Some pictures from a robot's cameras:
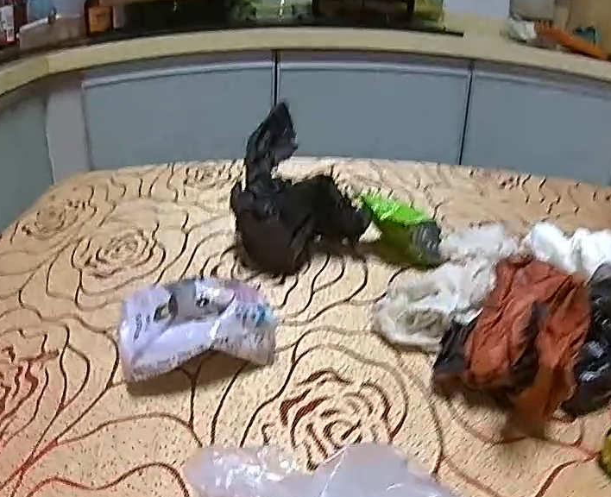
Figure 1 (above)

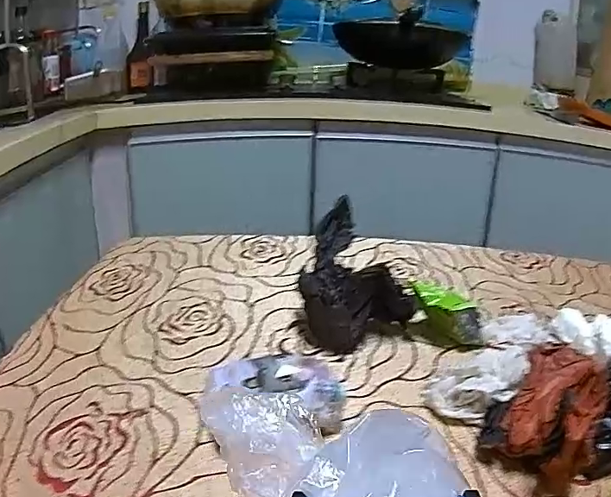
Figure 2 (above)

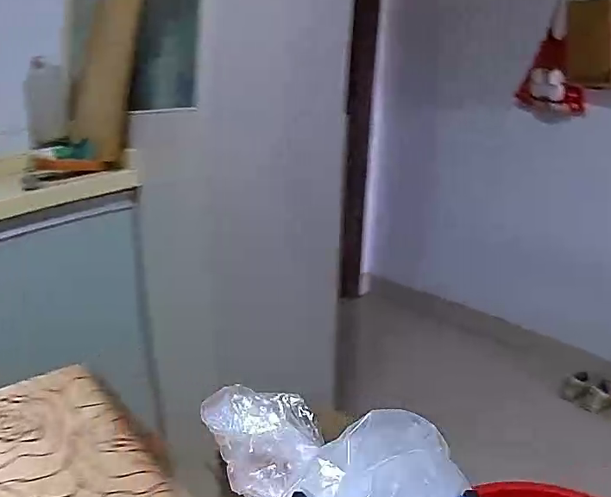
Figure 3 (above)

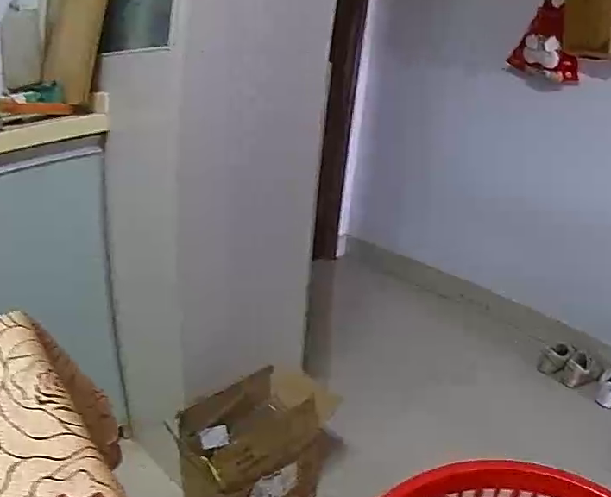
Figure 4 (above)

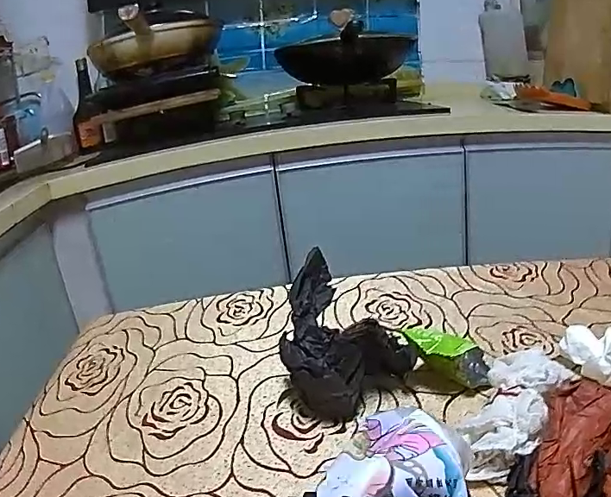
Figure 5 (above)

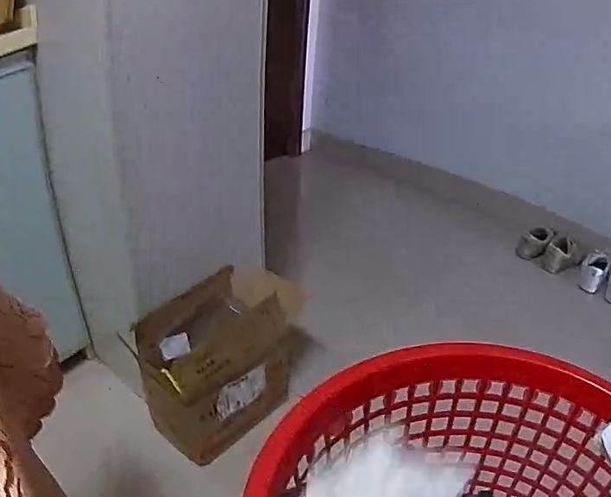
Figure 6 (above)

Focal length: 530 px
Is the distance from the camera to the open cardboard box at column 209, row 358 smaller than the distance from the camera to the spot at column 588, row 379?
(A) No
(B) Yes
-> (A) No
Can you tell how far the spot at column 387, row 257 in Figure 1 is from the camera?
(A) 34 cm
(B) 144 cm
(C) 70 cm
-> (A) 34 cm
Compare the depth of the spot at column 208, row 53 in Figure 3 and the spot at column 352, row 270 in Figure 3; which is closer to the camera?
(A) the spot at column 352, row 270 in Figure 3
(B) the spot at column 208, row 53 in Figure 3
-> (B) the spot at column 208, row 53 in Figure 3
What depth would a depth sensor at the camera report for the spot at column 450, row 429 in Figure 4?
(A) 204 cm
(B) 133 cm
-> (B) 133 cm
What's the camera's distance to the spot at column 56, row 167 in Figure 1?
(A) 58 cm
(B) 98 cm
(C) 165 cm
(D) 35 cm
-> (B) 98 cm
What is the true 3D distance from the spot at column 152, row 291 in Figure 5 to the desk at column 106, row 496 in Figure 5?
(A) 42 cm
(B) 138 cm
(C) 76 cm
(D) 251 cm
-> (C) 76 cm
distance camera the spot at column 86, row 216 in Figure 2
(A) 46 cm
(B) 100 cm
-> (B) 100 cm
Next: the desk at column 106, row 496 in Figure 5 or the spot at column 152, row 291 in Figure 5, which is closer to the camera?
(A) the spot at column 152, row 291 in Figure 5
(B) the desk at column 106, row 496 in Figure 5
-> (B) the desk at column 106, row 496 in Figure 5
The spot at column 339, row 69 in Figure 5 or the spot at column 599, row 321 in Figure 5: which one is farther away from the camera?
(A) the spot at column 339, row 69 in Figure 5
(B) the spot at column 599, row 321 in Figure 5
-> (A) the spot at column 339, row 69 in Figure 5
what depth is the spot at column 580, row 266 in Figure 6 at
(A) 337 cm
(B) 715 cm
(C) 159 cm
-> (C) 159 cm
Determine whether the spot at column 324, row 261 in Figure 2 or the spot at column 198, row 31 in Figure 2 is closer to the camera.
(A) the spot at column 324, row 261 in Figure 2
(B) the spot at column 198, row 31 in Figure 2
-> (A) the spot at column 324, row 261 in Figure 2
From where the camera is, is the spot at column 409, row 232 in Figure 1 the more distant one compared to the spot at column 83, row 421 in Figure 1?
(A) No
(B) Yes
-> (B) Yes
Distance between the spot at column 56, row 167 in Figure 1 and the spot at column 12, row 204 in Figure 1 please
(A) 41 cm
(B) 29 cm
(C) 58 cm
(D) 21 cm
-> (D) 21 cm
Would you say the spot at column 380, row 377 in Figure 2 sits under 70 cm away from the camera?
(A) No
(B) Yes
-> (B) Yes
